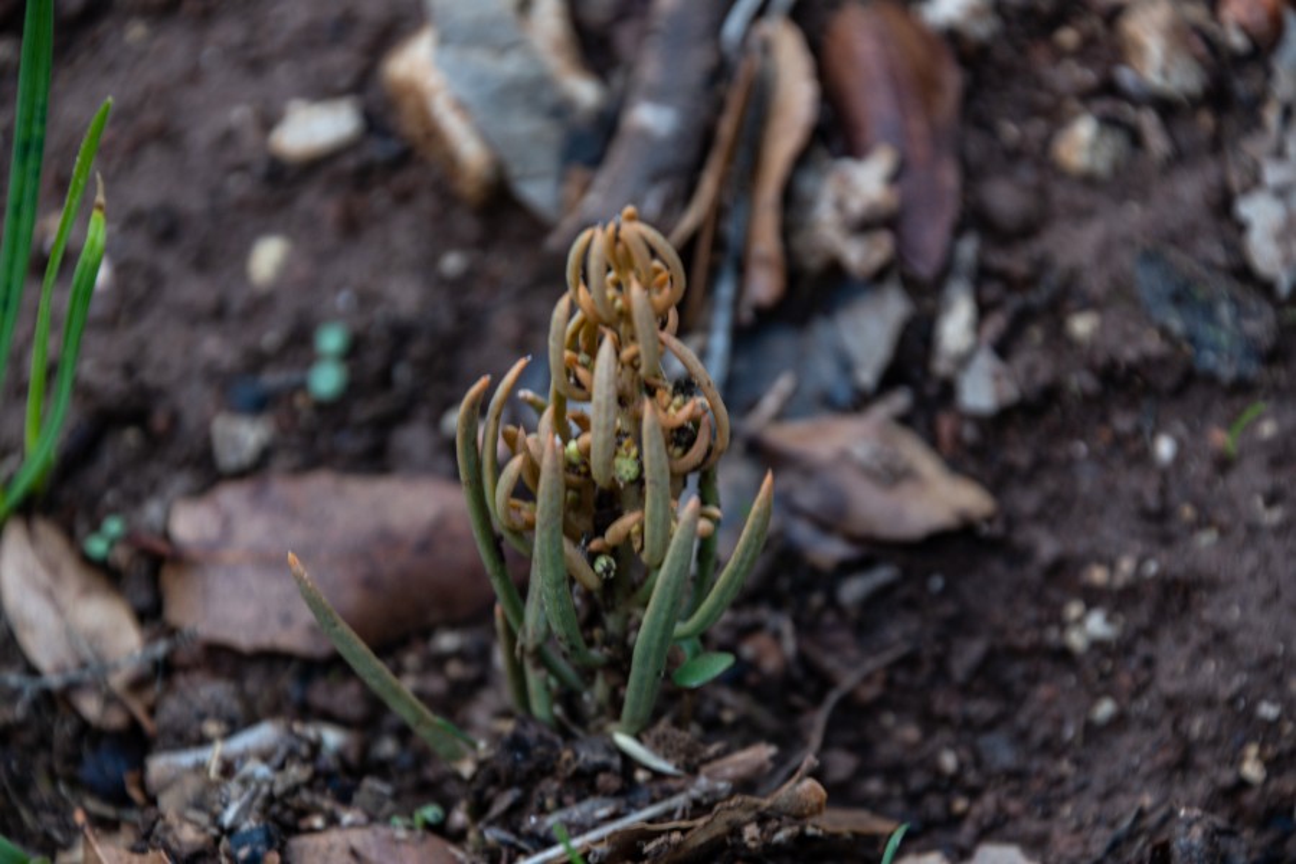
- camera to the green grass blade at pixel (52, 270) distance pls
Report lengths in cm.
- 30 cm
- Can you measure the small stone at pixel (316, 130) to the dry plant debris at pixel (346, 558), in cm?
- 9 cm
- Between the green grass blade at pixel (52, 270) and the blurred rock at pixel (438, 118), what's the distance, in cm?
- 10 cm
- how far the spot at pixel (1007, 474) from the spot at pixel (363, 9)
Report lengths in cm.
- 16 cm
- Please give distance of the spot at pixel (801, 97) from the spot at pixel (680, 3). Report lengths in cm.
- 3 cm
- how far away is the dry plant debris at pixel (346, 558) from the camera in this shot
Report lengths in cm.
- 34 cm
